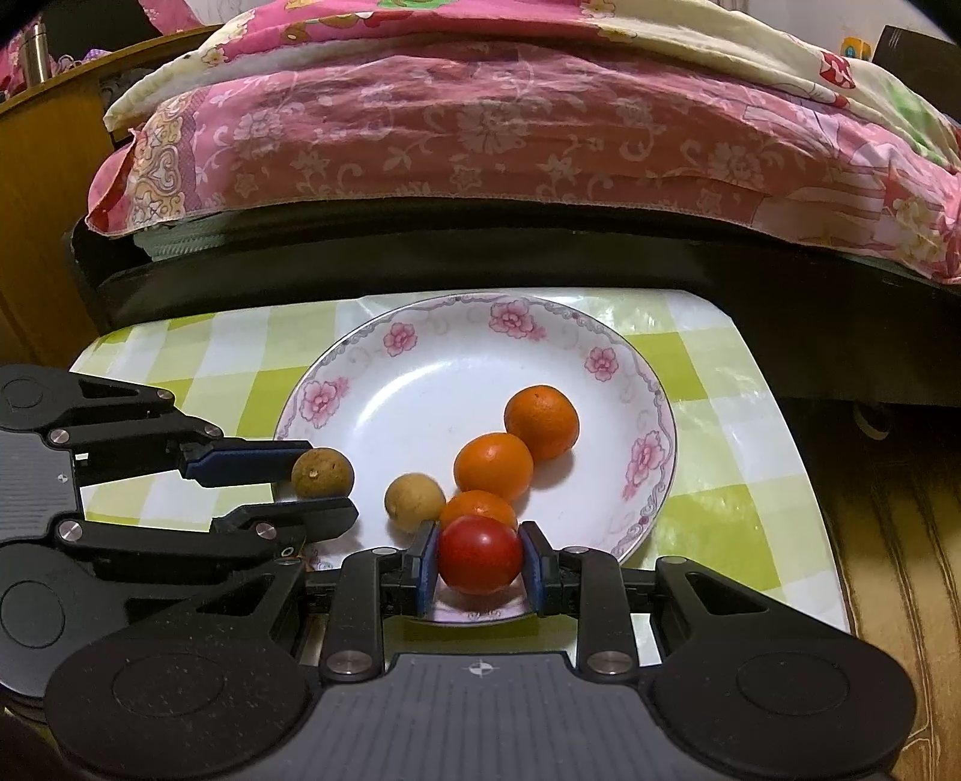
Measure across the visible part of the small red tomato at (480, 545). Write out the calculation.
Actual size ≈ 2.5 cm
Edge pixels: (480, 516), (480, 595)
Size in pixels = 595 − 516 = 79 px
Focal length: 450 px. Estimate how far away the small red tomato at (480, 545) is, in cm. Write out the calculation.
Depth = focal length × actual size / size in pixels = 450 × 2.5 / 79 = 14.2 cm
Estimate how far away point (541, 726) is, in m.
0.042
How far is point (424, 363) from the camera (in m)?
0.248
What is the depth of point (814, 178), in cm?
21.1
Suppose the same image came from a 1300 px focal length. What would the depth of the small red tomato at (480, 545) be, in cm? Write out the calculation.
Depth = focal length × actual size / size in pixels = 1300 × 2.5 / 79 = 41.1 cm
